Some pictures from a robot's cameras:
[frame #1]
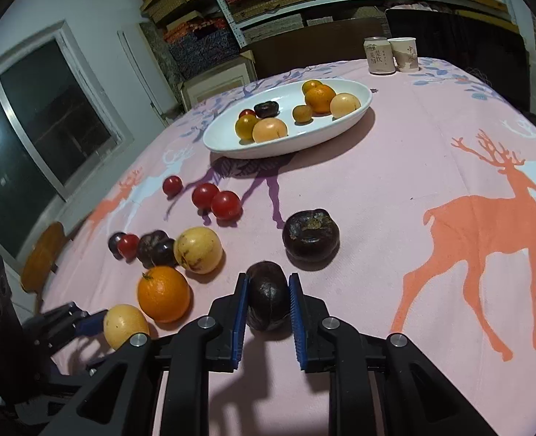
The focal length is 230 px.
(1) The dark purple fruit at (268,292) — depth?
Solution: 0.116 meters
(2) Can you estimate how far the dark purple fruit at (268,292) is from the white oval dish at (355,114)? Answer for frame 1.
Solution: 0.204 meters
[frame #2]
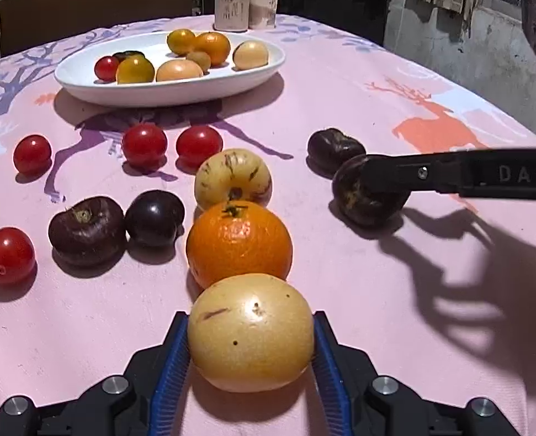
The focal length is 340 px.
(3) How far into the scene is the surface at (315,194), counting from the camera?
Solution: 0.214 meters
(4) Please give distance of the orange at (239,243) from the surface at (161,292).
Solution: 0.048 meters
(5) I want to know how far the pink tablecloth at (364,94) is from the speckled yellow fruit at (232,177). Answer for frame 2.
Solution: 0.262 meters
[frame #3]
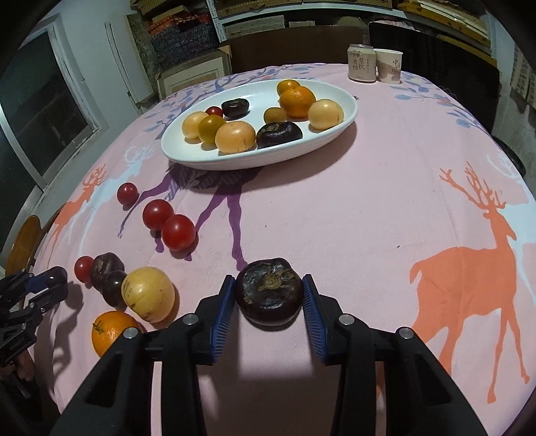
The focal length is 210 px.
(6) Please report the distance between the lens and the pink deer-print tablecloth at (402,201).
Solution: 0.146 meters
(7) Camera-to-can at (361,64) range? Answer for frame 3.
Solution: 0.301 meters
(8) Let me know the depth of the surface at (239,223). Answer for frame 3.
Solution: 0.168 meters
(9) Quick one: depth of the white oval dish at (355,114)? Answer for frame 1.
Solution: 0.213 meters
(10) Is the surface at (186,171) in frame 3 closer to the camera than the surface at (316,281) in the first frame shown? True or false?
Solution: False
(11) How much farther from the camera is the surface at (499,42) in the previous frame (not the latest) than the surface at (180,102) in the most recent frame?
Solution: 0.655 meters
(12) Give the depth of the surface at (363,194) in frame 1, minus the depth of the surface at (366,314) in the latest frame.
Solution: 0.073 meters
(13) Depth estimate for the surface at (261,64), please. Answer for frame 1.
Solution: 1.206 meters
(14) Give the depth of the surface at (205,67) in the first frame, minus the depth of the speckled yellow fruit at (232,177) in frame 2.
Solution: 1.224 meters
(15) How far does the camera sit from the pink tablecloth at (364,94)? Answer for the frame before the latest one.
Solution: 0.360 meters
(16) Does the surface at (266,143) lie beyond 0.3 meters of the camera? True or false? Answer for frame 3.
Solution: False
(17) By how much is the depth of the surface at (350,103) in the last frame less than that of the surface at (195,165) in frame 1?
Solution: 0.140 meters
